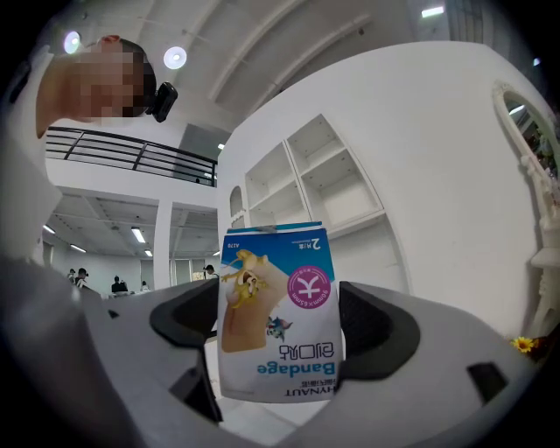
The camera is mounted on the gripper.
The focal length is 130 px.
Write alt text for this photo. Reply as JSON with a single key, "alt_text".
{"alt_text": "Wide-angle view of a gripper holding a bandage packet in a white room with empty wall shelves and a person at the upper left."}
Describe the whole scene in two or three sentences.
A gripper holds a printed bandage packet in front of the camera, inside a bright room with white walls and built-in shelves. A person with a device strapped to their head leans in at the upper left, their face pixelated. A railed upper level and a few people can be seen in the background.
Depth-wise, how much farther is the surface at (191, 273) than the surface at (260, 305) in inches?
227.7 inches
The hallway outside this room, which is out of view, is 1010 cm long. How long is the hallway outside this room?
The hallway is 1010 cm long.
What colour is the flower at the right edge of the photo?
Yellow
